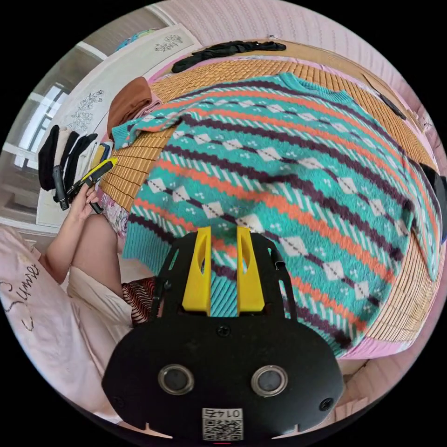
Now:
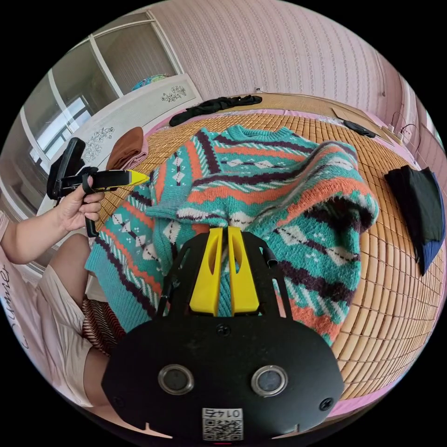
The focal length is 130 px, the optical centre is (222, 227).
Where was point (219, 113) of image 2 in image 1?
[239, 56]
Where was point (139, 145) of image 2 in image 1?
[147, 94]
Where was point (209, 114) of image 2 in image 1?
[226, 57]
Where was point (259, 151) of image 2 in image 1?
[329, 110]
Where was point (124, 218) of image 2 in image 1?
[169, 183]
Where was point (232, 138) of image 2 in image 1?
[288, 86]
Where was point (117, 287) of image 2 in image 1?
hidden
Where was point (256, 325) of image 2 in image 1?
on the gripper
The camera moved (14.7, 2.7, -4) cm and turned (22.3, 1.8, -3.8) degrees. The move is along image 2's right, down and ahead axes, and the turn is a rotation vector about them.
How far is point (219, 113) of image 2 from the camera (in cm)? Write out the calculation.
In image 1: (239, 56)
Lens distortion: too large to triangulate
Estimated depth: about 63.9 cm
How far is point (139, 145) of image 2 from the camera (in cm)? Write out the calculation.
In image 1: (147, 94)
Lens distortion: too large to triangulate
Estimated depth: about 48.8 cm
